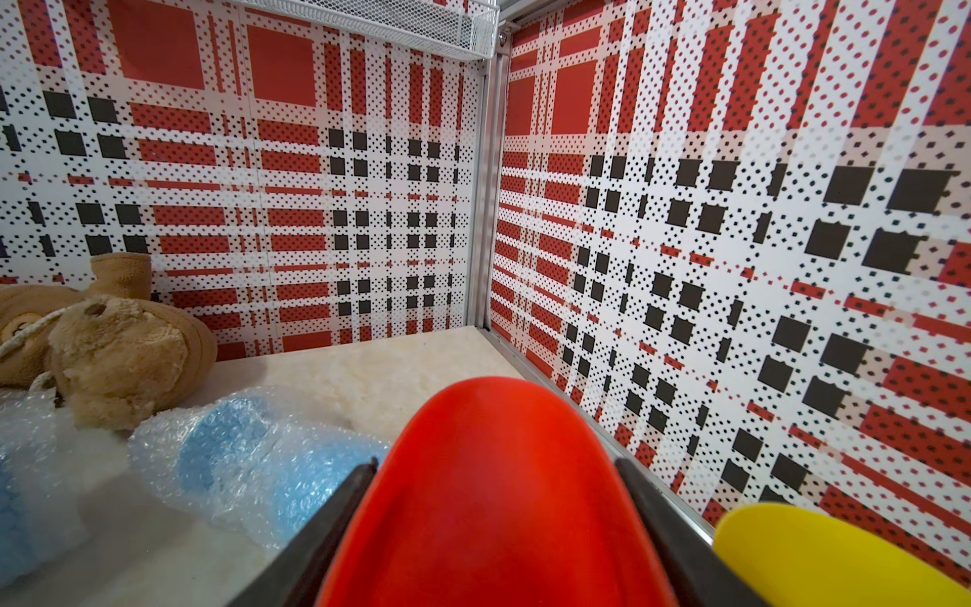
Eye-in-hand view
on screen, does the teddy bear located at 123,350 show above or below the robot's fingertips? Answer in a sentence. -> In the frame, the teddy bear located at 123,350 is above the robot's fingertips.
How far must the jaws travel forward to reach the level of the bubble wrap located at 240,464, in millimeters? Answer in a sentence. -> The gripper's remaining advance to be level with the bubble wrap located at 240,464 is 100 mm.
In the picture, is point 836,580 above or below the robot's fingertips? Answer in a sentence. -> In the picture, point 836,580 is below the robot's fingertips.
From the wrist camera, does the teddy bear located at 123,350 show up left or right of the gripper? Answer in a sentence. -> To bring the tool in line with the teddy bear located at 123,350, nudge it left.
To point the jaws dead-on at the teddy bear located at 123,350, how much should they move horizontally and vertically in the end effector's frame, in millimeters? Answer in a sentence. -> In gripper coordinates, pointing the fingers straight at the teddy bear located at 123,350 calls for a shift of 337 mm to the left and 91 mm down.
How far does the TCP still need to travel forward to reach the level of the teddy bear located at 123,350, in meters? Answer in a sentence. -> Measured along the approach axis, the fingertips are short of the teddy bear located at 123,350 by 0.193 m.
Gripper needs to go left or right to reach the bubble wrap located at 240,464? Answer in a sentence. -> In the photo, the bubble wrap located at 240,464 is found to the left of the gripper.
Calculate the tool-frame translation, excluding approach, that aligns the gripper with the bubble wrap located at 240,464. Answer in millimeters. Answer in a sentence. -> To line the gripper up with the bubble wrap located at 240,464 in its own frame, it should move 175 mm to the left and 114 mm down.
